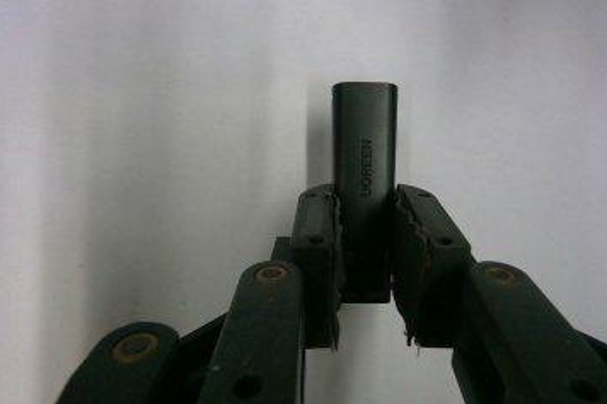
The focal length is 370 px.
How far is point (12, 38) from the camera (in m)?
0.118
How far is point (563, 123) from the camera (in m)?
0.127
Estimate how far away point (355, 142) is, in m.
0.087
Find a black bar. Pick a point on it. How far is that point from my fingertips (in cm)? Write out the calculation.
Where the fingertips would meet: pixel (362, 225), depth ≈ 11.2 cm
Black bar: pixel (365, 99), depth ≈ 8.6 cm
Forward = object depth − fingertip depth = 8.6 − 11.2 = -2.6 cm
Right of the fingertips ≈ -0.2 cm
Down from the fingertips ≈ -3.1 cm
Total distance = √(forward² + right² + down²) = √((-2.6)² + (-0.2)² + (-3.1)²) = 4.1 cm
